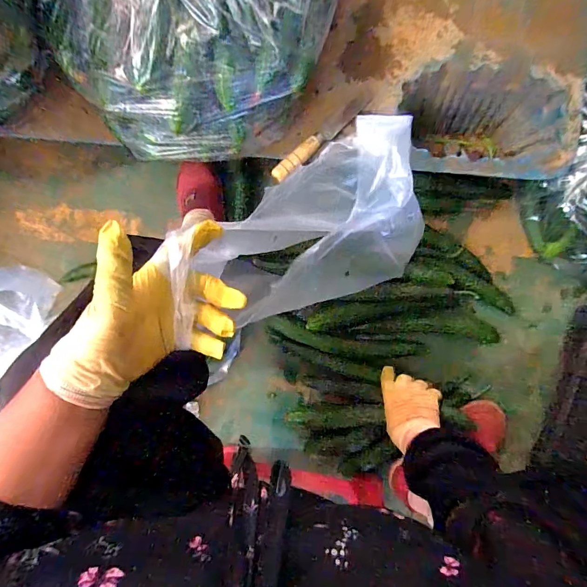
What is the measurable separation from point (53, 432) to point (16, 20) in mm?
437

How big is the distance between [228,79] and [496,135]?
1.605 feet

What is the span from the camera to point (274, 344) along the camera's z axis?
0.69 m

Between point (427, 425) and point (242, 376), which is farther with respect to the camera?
point (242, 376)

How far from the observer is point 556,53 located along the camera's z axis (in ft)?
1.70

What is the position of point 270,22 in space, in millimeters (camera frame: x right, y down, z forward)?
(-25, -295, 391)

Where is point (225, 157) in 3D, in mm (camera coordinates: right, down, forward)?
(-98, -197, 522)

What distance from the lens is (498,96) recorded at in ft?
1.88

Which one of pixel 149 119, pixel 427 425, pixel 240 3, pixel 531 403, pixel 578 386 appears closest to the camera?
pixel 240 3

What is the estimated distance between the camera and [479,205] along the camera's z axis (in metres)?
0.65

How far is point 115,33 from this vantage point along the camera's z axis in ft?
1.32

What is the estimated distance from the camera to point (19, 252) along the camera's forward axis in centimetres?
79.4

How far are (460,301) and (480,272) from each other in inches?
2.51

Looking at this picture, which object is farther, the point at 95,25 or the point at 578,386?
the point at 578,386

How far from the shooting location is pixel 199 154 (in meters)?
0.53

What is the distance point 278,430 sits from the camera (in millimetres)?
702

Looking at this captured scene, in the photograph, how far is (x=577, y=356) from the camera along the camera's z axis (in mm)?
607

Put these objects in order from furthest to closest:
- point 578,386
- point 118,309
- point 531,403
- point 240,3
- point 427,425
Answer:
1. point 531,403
2. point 578,386
3. point 427,425
4. point 240,3
5. point 118,309

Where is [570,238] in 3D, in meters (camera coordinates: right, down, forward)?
(0.456, -0.091, 0.592)

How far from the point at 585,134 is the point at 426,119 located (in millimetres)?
228

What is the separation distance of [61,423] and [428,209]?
2.119 ft

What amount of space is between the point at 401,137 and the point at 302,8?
0.18 m

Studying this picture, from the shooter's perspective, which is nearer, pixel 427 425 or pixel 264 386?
pixel 427 425
